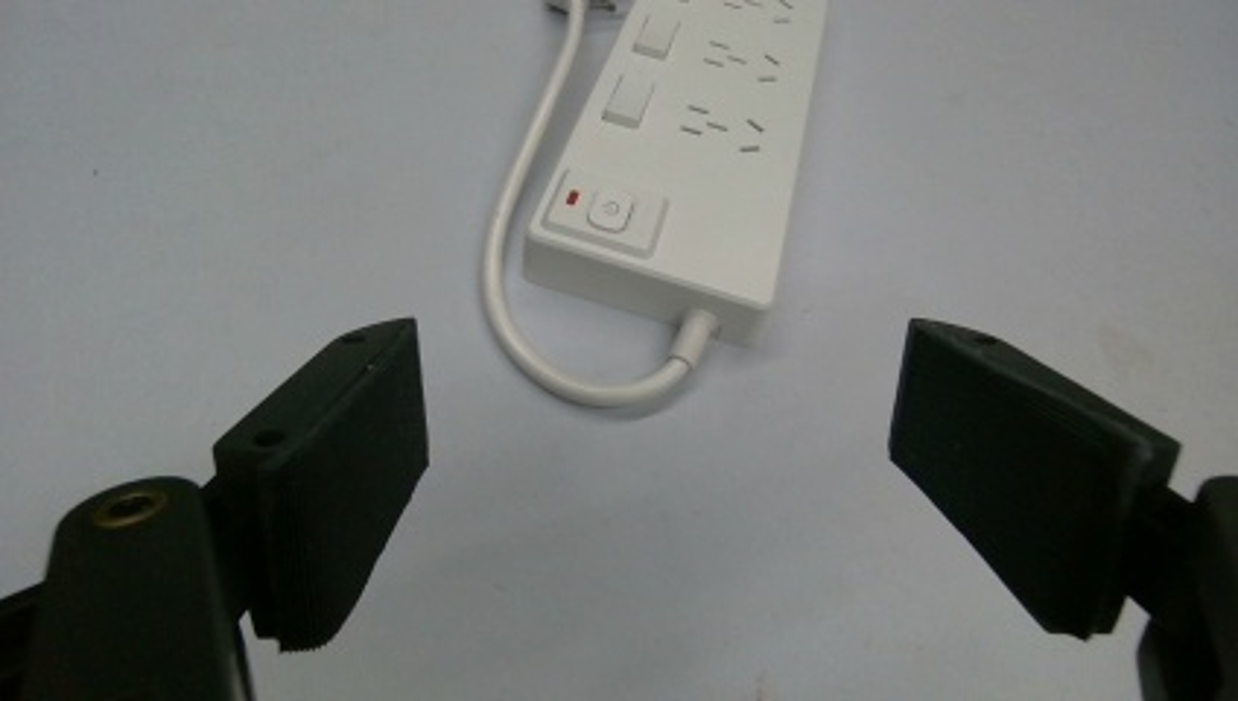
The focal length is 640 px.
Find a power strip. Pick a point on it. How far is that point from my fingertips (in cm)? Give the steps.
Where the fingertips would meet: at (673, 392), depth ~ 11.4 cm
Power strip: at (687, 162), depth ~ 23.2 cm
Forward = object depth - fingertip depth = 23.2 - 11.4 = 11.8 cm
Right of the fingertips ~ 1.5 cm
Down from the fingertips ~ -7.7 cm
Total distance = sqrt(forward**2 + right**2 + down**2) = sqrt(11.8**2 + 1.5**2 + (-7.7)**2) = 14.2 cm
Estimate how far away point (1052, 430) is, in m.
0.076
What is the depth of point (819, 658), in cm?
17.6
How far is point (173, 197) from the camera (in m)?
0.225
